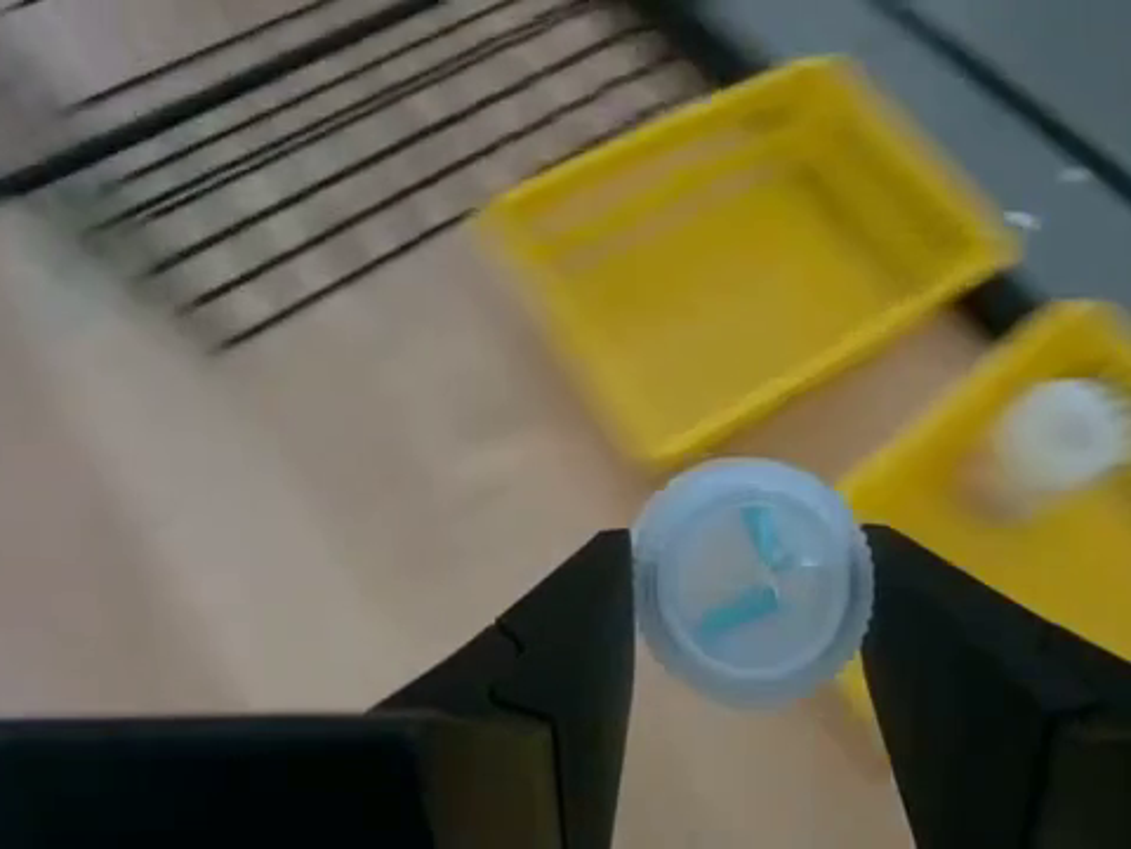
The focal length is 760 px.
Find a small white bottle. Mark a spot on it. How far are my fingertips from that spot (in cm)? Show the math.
Where the fingertips would meet: at (742, 562), depth ≈ 10.9 cm
Small white bottle: at (750, 581), depth ≈ 8.9 cm
Forward = object depth − fingertip depth = 8.9 − 10.9 = -2.0 cm
Right of the fingertips ≈ -0.1 cm
Down from the fingertips ≈ -0.1 cm
Total distance = √(forward² + right² + down²) = √((-2.0)² + (-0.1)² + (-0.1)²) = 2.0 cm
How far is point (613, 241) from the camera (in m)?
0.30
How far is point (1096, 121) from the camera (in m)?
1.56
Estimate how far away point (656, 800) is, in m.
0.24
